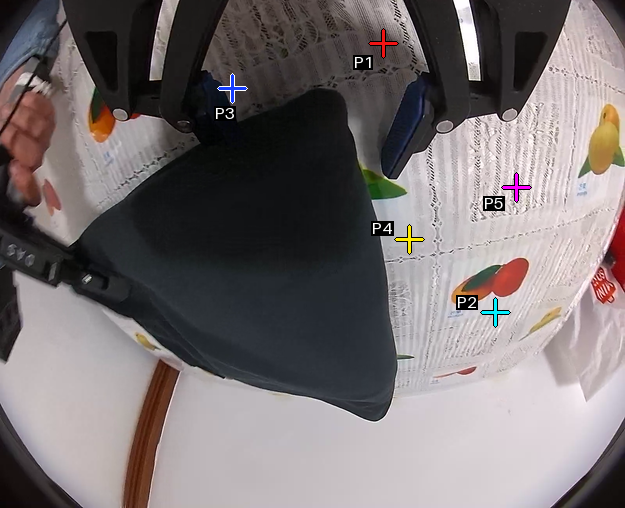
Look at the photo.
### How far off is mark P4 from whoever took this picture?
150 millimetres

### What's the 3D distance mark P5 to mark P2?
154 millimetres

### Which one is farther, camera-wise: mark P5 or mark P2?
Mark P2

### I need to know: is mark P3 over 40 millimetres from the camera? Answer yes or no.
Yes

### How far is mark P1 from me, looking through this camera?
79 millimetres

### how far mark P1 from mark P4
118 millimetres

